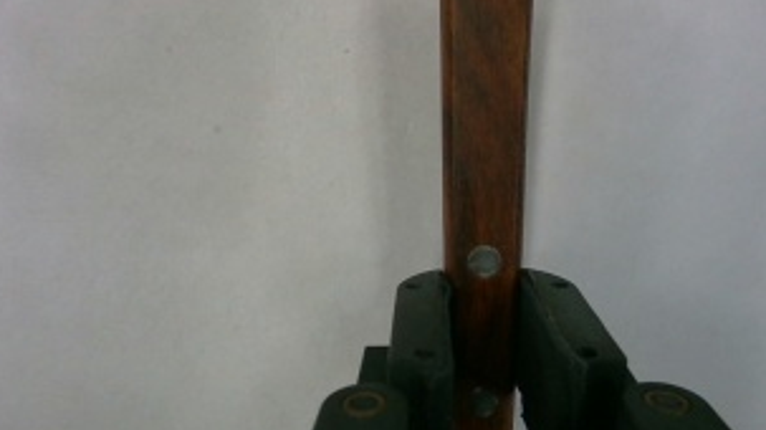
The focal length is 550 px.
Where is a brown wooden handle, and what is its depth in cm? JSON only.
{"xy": [499, 87], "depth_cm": 8.0}
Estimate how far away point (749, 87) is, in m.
0.12
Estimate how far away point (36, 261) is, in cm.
12.0
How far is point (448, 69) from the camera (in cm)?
8.1
